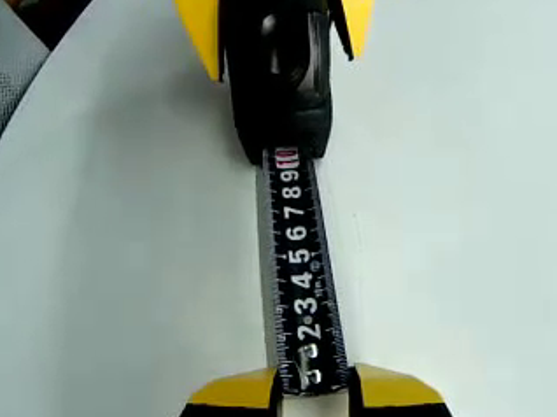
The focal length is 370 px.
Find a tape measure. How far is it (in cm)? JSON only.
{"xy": [312, 361], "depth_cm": 11.3}
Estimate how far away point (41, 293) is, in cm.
14.0
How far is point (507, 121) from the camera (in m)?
0.201
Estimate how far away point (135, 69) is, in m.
0.236
